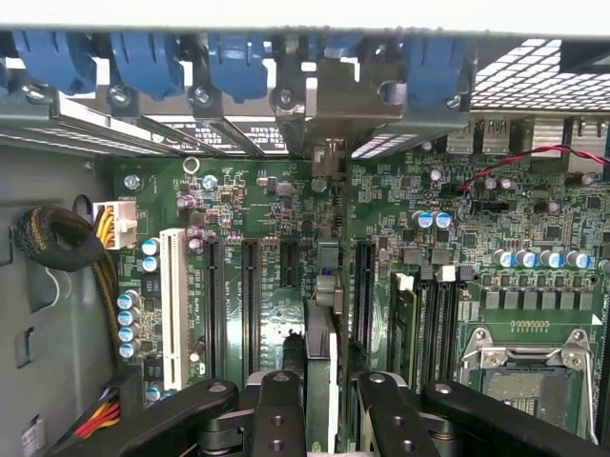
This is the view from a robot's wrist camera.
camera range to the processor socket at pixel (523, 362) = 211 mm.
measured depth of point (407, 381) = 202 mm.
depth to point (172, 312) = 198 mm.
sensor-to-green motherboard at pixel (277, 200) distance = 203 mm.
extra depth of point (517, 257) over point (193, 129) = 89 mm.
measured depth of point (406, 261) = 204 mm.
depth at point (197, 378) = 212 mm.
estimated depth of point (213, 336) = 210 mm.
